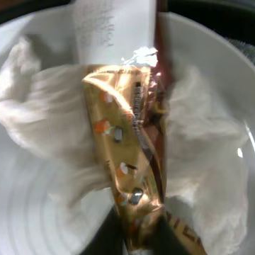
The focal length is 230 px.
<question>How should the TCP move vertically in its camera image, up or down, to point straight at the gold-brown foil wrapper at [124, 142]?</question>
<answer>Up</answer>
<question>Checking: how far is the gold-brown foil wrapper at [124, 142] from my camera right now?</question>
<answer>85 millimeters</answer>
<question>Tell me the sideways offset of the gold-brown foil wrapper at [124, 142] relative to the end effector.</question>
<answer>4 millimeters to the left</answer>
